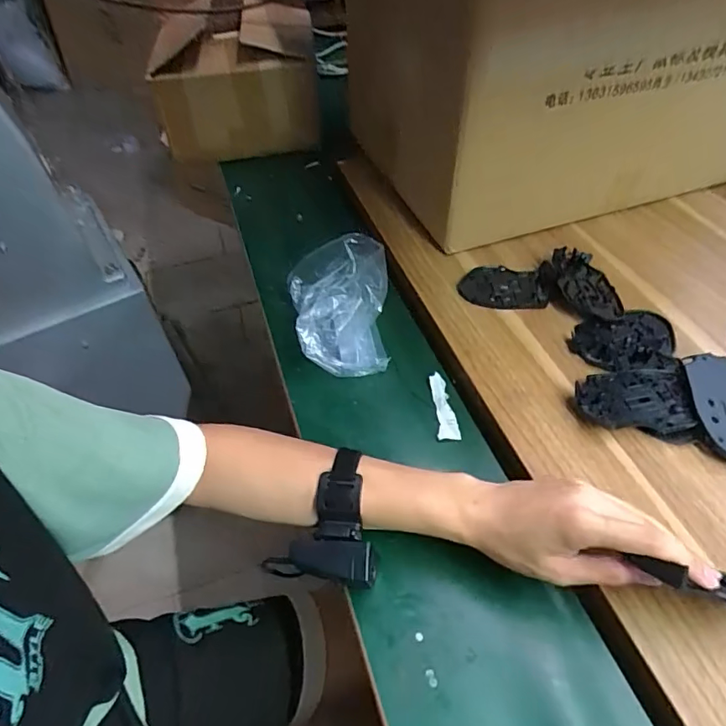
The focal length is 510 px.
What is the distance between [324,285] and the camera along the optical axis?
1.936 feet

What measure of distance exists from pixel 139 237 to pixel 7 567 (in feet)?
5.574

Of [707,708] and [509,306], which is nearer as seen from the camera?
[707,708]

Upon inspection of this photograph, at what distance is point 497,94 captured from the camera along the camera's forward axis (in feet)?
1.752

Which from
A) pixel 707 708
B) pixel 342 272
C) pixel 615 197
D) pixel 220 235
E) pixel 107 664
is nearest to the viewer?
pixel 707 708

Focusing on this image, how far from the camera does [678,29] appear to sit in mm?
541

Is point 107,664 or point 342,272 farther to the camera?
point 342,272

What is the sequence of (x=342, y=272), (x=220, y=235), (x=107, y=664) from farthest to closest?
(x=220, y=235) → (x=342, y=272) → (x=107, y=664)

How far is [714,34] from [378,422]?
567 mm

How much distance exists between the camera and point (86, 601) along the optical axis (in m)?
0.376

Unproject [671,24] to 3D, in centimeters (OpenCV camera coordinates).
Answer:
(32.1, -35.2, 53.1)

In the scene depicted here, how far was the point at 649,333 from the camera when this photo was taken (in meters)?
0.541

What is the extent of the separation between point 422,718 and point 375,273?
1.349ft

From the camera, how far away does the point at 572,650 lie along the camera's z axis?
38.4 centimetres

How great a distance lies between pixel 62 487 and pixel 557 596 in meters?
0.378

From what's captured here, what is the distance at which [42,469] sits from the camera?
31.6 centimetres

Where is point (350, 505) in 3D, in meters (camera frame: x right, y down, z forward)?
(-0.010, 0.114, 0.408)

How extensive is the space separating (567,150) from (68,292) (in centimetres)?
72.8

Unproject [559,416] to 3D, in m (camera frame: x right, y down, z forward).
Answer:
(0.187, 0.051, 0.485)

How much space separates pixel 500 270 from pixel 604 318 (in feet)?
0.434

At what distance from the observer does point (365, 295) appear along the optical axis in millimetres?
573

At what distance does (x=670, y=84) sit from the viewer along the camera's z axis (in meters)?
0.582

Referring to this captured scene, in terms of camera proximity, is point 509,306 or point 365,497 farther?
point 509,306
